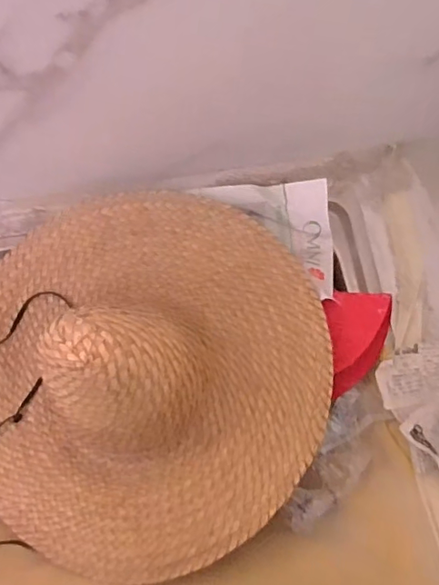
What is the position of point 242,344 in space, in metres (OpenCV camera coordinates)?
(0.028, 0.066, 0.657)

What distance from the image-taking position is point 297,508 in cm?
60.4

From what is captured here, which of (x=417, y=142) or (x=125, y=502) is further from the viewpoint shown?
(x=417, y=142)

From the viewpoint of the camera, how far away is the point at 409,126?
70.4 centimetres

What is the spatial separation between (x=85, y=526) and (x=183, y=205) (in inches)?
15.62

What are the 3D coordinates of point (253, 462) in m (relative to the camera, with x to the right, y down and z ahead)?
(0.037, 0.190, 0.588)

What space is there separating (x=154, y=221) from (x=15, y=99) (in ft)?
0.707

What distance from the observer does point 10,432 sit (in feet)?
2.196

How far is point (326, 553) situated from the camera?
590 millimetres

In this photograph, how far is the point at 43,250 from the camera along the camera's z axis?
0.688 meters

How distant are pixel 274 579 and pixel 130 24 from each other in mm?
579

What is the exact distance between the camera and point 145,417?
1.837 feet

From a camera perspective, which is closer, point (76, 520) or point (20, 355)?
point (76, 520)

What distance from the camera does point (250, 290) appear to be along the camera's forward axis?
2.210 ft

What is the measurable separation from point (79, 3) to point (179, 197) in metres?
0.274

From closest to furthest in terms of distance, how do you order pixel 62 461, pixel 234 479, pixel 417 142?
pixel 234 479 < pixel 62 461 < pixel 417 142

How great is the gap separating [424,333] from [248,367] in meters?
0.221

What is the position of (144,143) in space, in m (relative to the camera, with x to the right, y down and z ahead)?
(-0.090, -0.177, 0.646)

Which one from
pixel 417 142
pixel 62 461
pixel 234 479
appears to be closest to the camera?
pixel 234 479

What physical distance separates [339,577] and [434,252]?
41.2 cm

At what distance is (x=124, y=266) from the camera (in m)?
0.697

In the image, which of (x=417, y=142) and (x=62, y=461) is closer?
(x=62, y=461)

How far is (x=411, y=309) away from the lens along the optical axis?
26.42 inches
